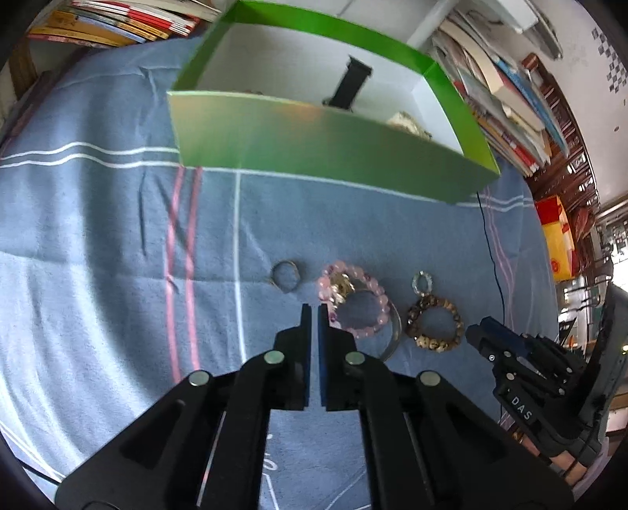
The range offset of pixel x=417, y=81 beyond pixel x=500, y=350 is 13 cm.
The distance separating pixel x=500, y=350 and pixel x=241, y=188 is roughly 24 cm.
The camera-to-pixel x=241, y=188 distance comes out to 17 cm.
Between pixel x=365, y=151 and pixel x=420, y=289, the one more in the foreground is pixel x=365, y=151.
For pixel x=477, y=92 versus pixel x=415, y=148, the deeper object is pixel x=477, y=92.
